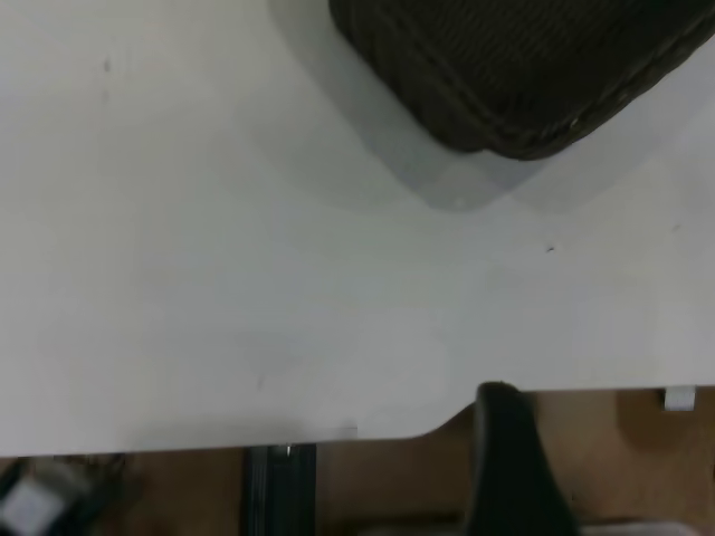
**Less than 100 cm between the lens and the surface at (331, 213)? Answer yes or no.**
Yes

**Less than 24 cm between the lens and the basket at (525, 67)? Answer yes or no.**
No

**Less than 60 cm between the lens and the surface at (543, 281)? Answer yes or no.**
Yes

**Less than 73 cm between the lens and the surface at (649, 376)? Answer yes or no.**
Yes

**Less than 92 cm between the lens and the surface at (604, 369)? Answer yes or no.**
Yes

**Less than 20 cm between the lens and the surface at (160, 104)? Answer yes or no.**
No

